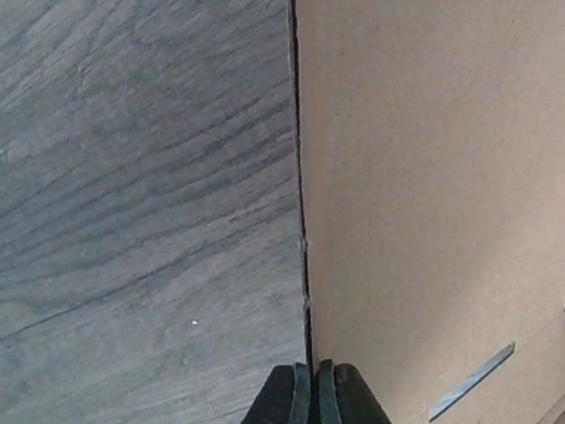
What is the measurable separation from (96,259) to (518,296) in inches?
7.93

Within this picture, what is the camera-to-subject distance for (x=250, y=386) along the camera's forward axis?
274 mm

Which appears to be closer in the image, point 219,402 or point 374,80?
point 374,80

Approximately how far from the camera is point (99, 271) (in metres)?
0.294

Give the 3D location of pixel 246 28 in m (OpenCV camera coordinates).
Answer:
(-0.016, -0.084, 0.261)

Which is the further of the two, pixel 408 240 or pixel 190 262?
pixel 190 262

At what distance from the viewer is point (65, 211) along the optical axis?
0.298 metres

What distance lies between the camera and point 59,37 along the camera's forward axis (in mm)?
292

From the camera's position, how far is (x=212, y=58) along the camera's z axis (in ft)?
0.877

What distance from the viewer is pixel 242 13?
0.261 metres

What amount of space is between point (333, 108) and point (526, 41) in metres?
0.088

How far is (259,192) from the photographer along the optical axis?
265 mm

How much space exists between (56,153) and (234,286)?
115mm

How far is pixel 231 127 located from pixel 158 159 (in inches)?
1.61

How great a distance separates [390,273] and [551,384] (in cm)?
11.8

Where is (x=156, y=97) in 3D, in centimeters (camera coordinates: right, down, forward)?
(-6.0, -5.5, 27.8)

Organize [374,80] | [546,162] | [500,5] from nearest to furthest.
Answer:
[374,80] < [500,5] < [546,162]

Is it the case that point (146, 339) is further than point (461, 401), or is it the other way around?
point (146, 339)

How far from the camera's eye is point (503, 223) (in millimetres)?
174

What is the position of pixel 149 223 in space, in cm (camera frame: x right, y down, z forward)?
(-6.4, 0.5, 28.4)

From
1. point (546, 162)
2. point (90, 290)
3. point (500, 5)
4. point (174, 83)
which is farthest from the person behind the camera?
point (90, 290)

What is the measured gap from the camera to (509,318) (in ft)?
0.610

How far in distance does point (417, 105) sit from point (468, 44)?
28mm
